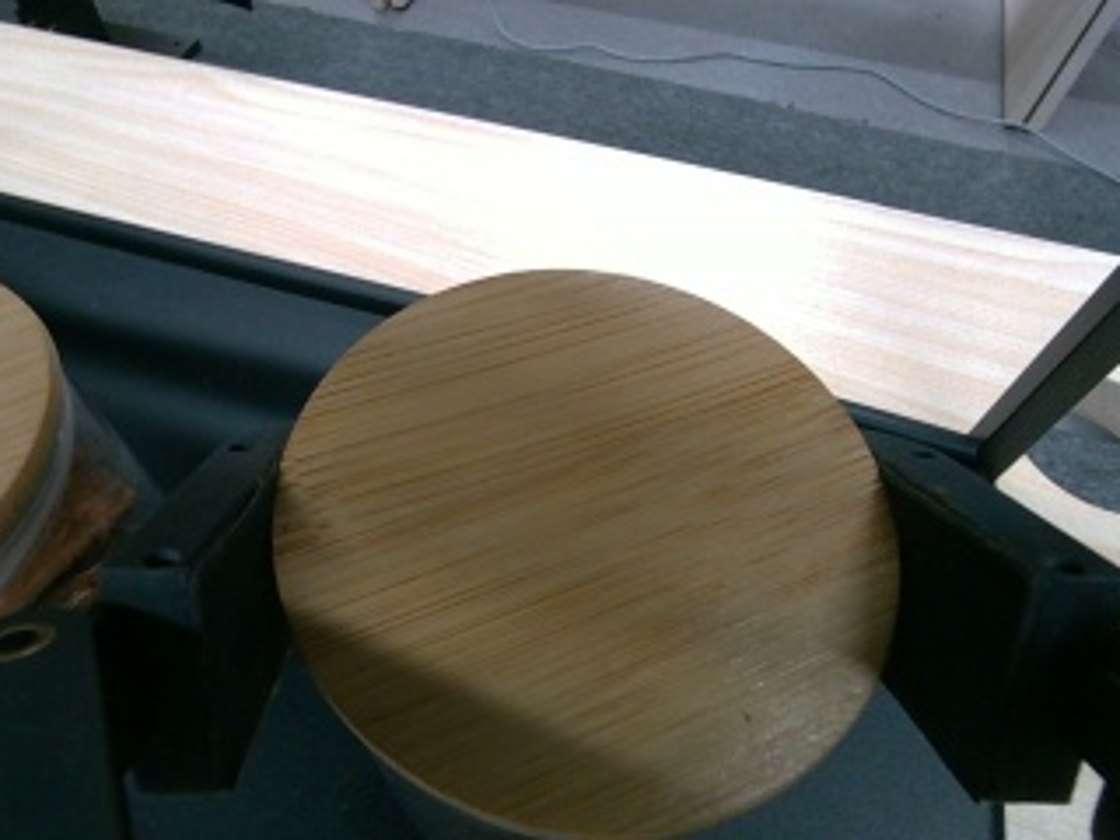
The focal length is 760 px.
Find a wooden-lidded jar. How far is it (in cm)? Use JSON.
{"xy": [586, 547], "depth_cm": 8.1}
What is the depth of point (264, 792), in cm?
16.2
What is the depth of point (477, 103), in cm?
140.1
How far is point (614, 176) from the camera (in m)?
0.29
